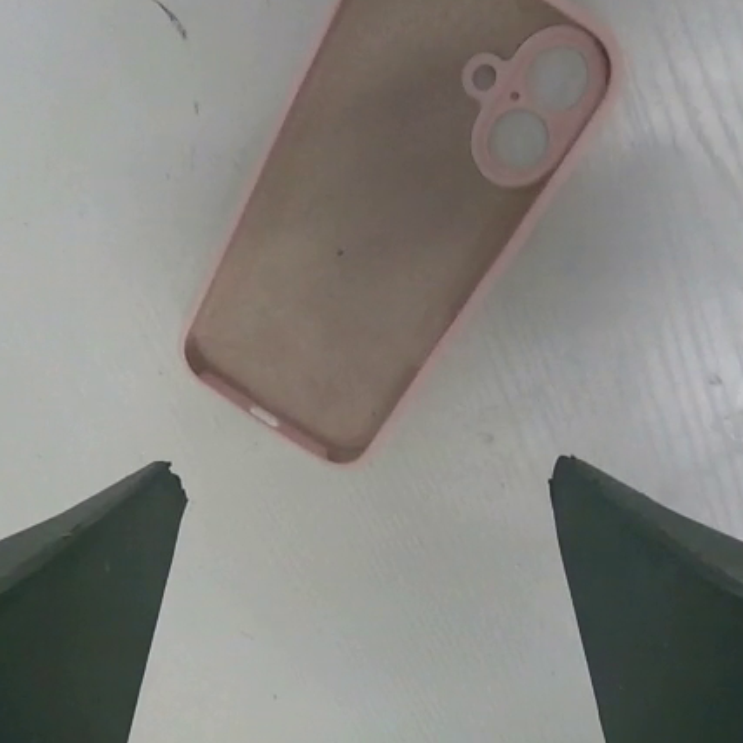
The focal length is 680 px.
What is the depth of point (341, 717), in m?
0.297
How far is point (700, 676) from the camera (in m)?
0.083
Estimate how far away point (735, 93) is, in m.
0.169
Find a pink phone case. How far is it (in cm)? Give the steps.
Location: (381, 214)
Edge pixels: (279, 132), (504, 260)
Span in the image = sqrt((504 - 279)^2 + (260 - 132)^2) = 259 px
Physical span ≈ 7.6 cm
Depth = focal length * physical span / span in the image = 680 * 7.6 / 259 = 20.0 cm
